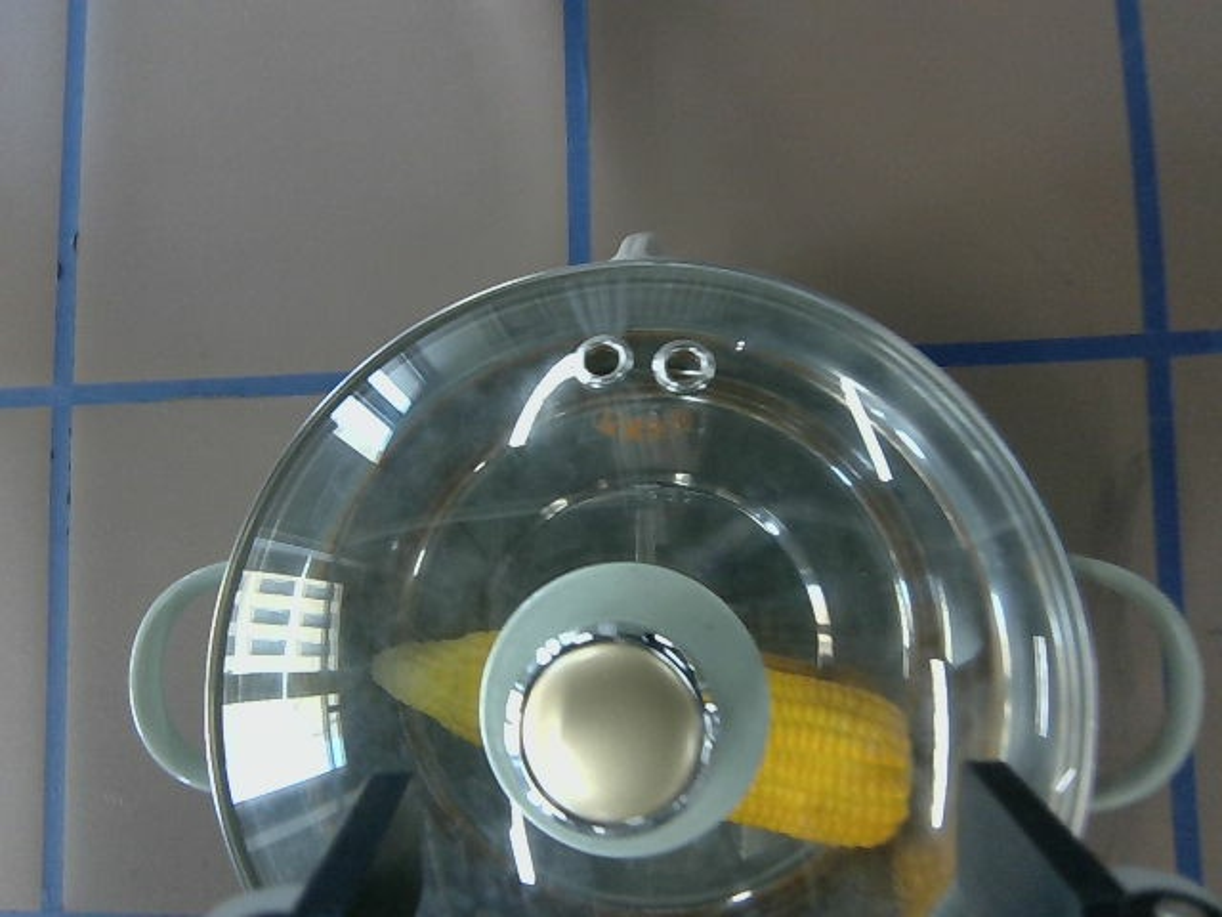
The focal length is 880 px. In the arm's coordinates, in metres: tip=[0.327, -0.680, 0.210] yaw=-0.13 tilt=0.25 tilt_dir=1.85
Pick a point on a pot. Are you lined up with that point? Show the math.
Pot: at (604, 658)
Where the gripper would land: (684, 773)
Error right in the picture ≈ -0.015 m
Error up in the picture ≈ 0.021 m
Picture right, in the arm's axes = (cos(yaw), sin(yaw)) = (cos(-0.13), sin(-0.13)) = (0.992, -0.130)
Picture up, in the arm's axes = (-sin(yaw), cos(yaw)) = (0.130, 0.992)
Move = error right × picture right + error up × picture up = -0.015 × (0.992, -0.130) + 0.021 × (0.130, 0.992) = (-0.012, 0.023) m
New position = tip + move = (0.327, -0.680) + (-0.012, 0.023) = (0.315, -0.657) m
Length of the move = √((-0.012)² + 0.023²) = 0.026 m
Lined up (within 0.02 m)? 0.026 ≥ 0.02, so no
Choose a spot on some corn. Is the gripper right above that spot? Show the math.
Corn: at (833, 778)
Where the gripper would land: (684, 773)
Error right in the picture ≈ 0.038 m
Error up in the picture ≈ -0.019 m
Picture right, in the arm's axes = (cos(yaw), sin(yaw)) = (cos(-0.13), sin(-0.13)) = (0.992, -0.130)
Picture up, in the arm's axes = (-sin(yaw), cos(yaw)) = (0.130, 0.992)
Move = error right × picture right + error up × picture up = 0.038 × (0.992, -0.130) + (-0.019) × (0.130, 0.992) = (0.035, -0.024) m
New position = tip + move = (0.327, -0.680) + (0.035, -0.024) = (0.362, -0.704) m
Length of the move = √(0.035² + (-0.024)²) = 0.042 m
Lined up (within 0.02 m)? 0.042 ≥ 0.02, so no
